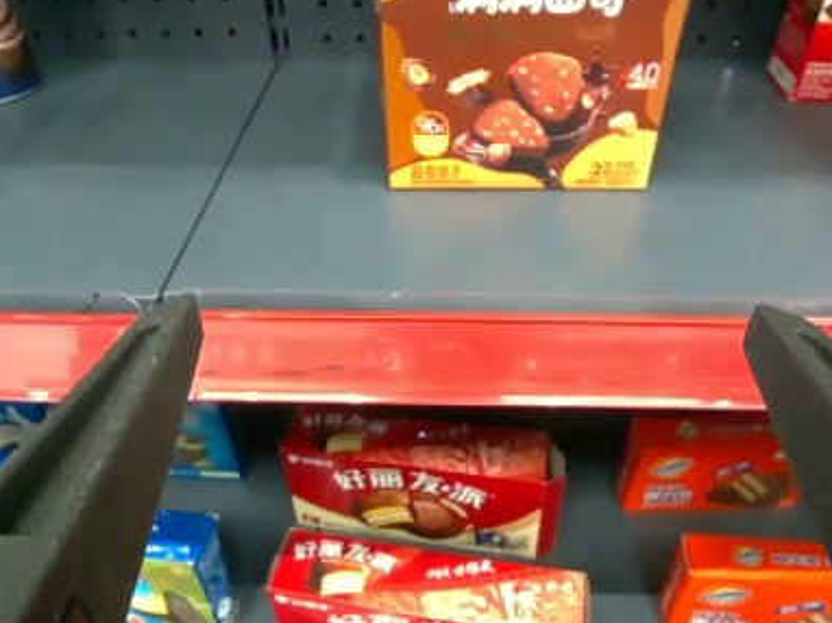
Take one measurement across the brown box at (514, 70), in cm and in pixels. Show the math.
True span ~ 13.7 cm
Edge pixels: (382, 70), (671, 70)
Span in the image = 671 - 382 = 289 px
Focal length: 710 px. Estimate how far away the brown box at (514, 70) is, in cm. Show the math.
Distance from the camera = focal length * true span / span in the image = 710 * 13.7 / 289 = 33.7 cm
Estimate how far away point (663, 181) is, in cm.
38.8
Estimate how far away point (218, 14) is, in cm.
53.6
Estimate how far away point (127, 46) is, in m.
0.552
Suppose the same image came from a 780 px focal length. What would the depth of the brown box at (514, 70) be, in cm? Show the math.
Distance from the camera = focal length * true span / span in the image = 780 * 13.7 / 289 = 37.0 cm
